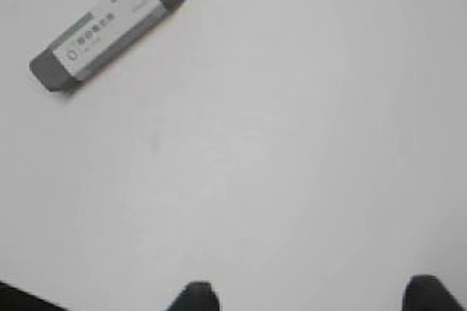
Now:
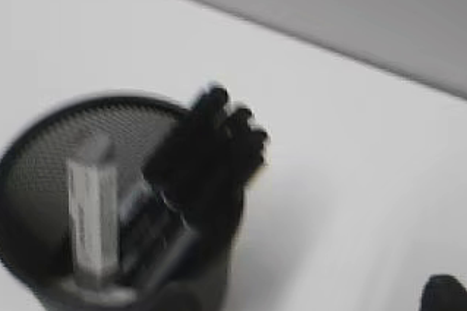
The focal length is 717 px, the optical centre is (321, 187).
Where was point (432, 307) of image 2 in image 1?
on the gripper
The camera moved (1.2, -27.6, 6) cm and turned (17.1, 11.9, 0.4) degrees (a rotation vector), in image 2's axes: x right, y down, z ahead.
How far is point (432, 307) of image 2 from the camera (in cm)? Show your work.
Same point in image 1: it moves with the camera, so can't triangulate
Estimated depth ≈ 10.8 cm
